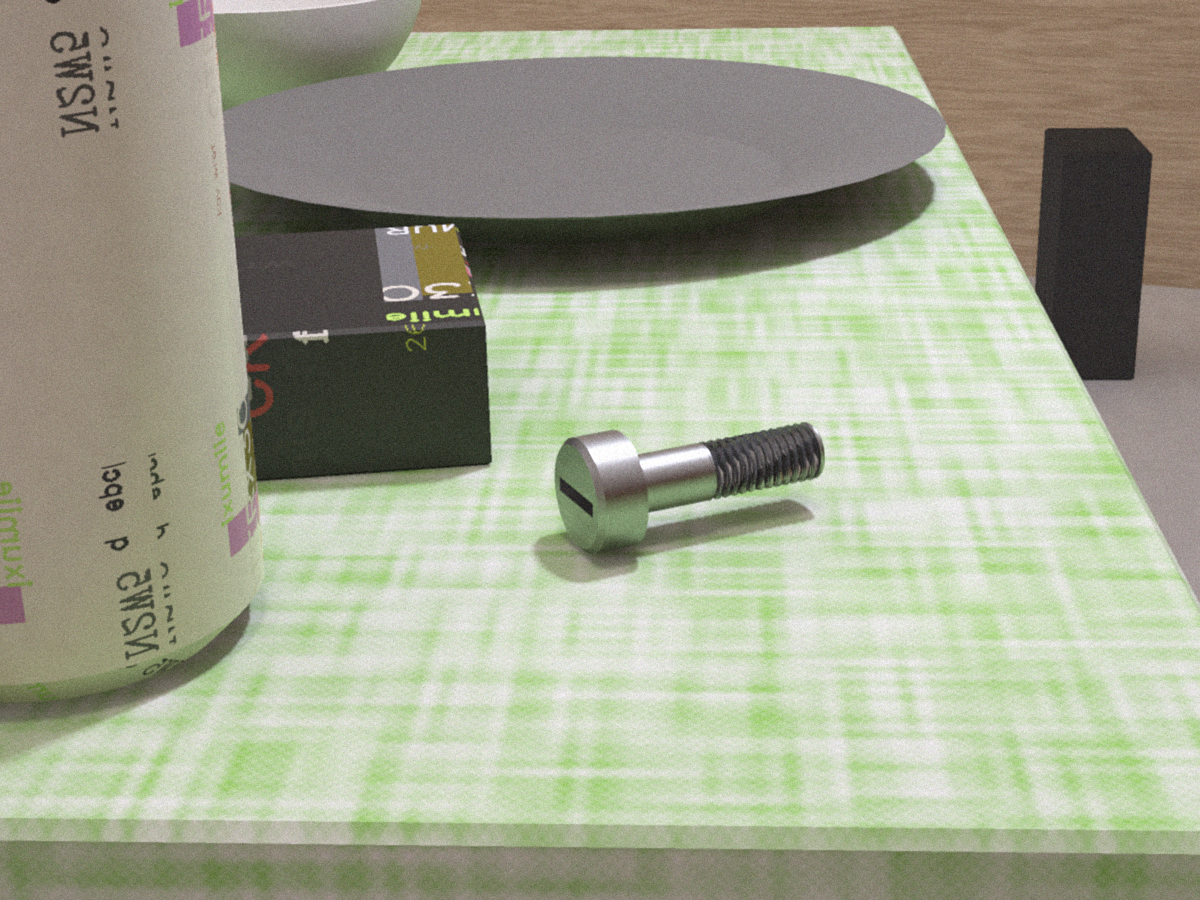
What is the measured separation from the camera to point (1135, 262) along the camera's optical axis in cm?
273.0

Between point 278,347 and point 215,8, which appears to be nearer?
point 278,347

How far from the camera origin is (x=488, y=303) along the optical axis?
17.45 inches

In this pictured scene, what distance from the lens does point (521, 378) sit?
0.395 meters

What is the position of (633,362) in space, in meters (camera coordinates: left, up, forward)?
(-0.007, 0.018, 0.403)

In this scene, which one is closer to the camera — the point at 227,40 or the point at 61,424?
the point at 61,424

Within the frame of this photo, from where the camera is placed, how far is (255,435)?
342 millimetres

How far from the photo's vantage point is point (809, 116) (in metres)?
0.573

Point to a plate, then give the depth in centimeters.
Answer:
(574,144), 57.7 centimeters

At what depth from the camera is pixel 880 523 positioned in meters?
0.323

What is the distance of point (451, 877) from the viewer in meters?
0.241

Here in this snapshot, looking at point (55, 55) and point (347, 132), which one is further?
point (347, 132)

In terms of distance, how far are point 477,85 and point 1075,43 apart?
106.17 inches

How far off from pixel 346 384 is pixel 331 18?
0.293 m

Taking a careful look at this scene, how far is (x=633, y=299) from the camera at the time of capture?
44.4 centimetres

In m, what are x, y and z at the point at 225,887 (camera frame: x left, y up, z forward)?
(0.047, -0.054, 0.243)

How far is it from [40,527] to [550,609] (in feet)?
0.256

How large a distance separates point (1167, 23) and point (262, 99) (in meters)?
2.744
